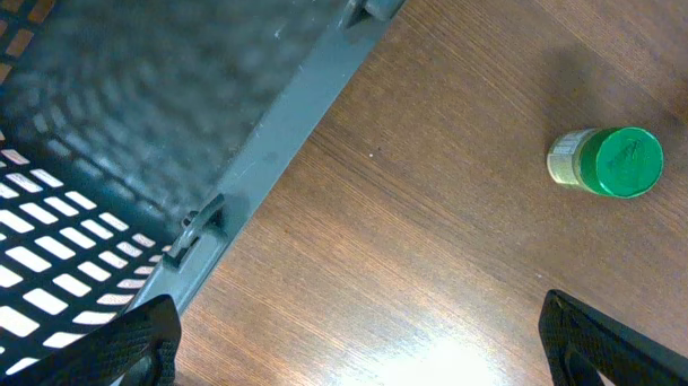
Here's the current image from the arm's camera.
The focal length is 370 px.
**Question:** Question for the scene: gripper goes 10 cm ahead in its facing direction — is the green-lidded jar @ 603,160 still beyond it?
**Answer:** Yes.

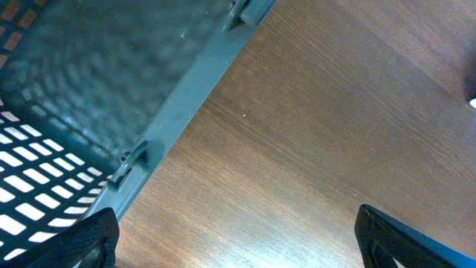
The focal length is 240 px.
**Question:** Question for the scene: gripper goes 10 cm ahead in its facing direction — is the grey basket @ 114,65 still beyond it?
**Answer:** Yes.

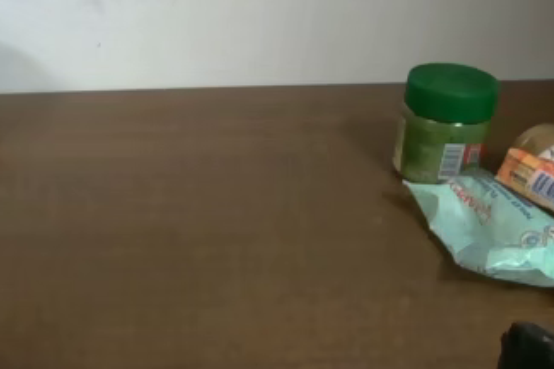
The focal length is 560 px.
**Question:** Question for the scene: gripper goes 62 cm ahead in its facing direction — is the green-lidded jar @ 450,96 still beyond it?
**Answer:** No.

